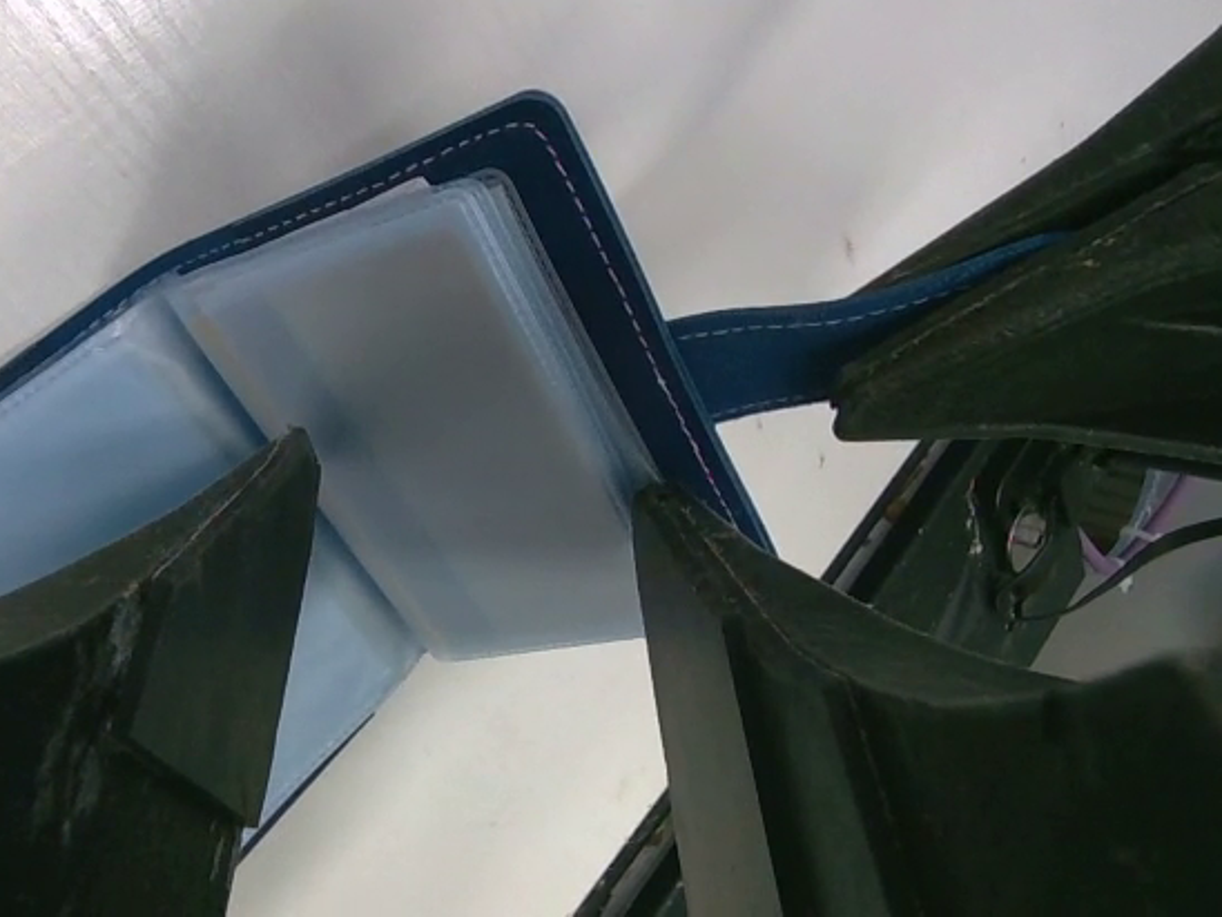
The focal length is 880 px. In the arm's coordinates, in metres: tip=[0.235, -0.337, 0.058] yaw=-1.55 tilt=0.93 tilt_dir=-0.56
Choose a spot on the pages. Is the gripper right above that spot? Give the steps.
Pages: at (442, 382)
Spot straight below the gripper: (476, 502)
Gap right in the image ≈ -0.009 m
Gap up in the image ≈ 0.021 m
Image right, in the arm's axes = (cos(yaw), sin(yaw)) = (cos(-1.55), sin(-1.55)) = (0.021, -1.000)
Image up, in the arm's axes = (-sin(yaw), cos(yaw)) = (1.000, 0.021)
Move = gap right × image right + gap up × image up = -0.009 × (0.021, -1.000) + 0.021 × (1.000, 0.021) = (0.021, 0.009) m
New position = tip + move = (0.235, -0.337) + (0.021, 0.009) = (0.256, -0.328) m
Distance to move = √(0.021² + 0.009²) = 0.023 m
Lined up (within 0.02 m)? 0.023 ≥ 0.02, so no
